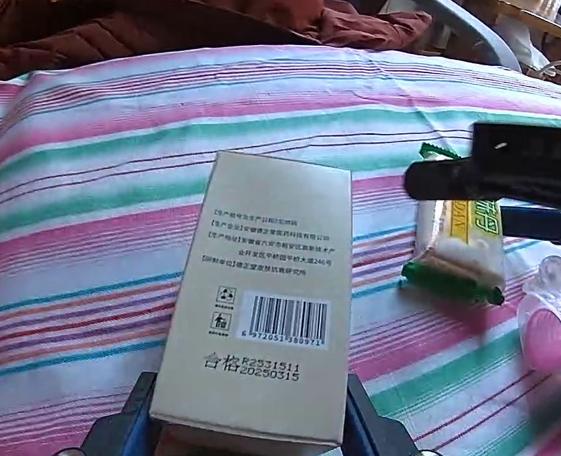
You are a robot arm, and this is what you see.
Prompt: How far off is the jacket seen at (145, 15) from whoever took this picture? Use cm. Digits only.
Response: 36.2

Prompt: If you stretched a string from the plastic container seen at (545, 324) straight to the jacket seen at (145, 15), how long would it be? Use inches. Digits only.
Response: 16.9

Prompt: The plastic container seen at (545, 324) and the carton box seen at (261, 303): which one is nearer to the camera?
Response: carton box

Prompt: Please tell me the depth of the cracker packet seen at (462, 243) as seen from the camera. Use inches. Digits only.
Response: 7.6

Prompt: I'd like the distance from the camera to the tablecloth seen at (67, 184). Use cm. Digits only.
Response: 19.8

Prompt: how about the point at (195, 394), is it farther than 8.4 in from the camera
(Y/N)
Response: N

